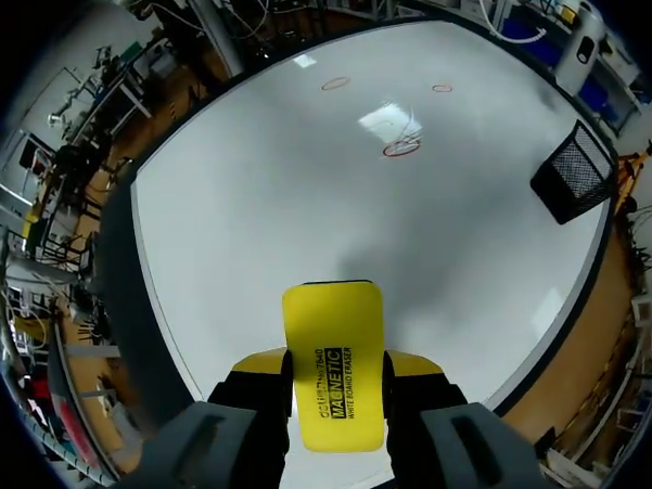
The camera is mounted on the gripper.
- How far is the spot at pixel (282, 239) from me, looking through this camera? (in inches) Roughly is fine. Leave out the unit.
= 9
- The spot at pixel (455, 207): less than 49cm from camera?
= yes
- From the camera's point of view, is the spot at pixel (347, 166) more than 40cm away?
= no
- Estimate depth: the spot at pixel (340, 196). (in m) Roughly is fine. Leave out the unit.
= 0.22
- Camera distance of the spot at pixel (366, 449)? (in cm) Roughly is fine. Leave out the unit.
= 8
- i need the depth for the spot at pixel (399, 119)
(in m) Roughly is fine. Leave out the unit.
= 0.24
